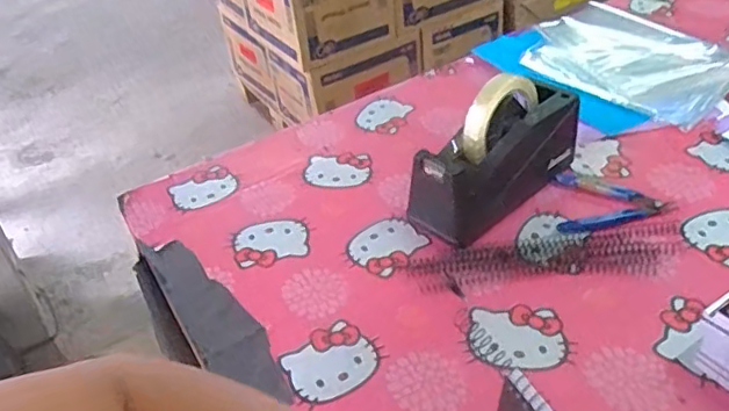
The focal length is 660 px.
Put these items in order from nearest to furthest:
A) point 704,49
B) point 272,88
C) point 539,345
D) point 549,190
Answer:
point 539,345
point 549,190
point 704,49
point 272,88

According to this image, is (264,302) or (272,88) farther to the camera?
(272,88)

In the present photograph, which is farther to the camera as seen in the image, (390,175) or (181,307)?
(390,175)

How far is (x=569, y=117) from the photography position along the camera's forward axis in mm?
703

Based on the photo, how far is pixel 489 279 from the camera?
631mm

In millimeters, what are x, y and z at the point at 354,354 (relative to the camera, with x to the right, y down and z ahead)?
(-9, 131, 578)

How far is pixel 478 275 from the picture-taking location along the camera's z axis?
0.64m

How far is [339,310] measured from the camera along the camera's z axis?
619mm

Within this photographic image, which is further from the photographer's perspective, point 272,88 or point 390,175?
point 272,88

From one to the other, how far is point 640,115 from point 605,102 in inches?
1.76

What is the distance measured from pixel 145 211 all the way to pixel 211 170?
0.10 meters

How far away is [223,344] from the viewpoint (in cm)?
60.4

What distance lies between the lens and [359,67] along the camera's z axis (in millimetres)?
2244

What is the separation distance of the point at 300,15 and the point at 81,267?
3.461 ft

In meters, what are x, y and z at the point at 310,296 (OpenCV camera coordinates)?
(-0.052, 0.088, 0.637)

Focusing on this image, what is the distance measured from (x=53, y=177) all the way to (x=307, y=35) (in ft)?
4.04

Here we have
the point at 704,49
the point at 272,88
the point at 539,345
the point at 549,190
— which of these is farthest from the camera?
the point at 272,88

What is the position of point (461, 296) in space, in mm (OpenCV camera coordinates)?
(91, 86, 619)

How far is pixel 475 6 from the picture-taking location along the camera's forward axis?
2.43 m

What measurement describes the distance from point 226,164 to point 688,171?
54.5 cm

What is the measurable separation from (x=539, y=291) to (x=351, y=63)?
66.15 inches

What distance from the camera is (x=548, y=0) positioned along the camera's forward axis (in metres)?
2.61

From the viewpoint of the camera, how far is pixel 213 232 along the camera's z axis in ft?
2.41
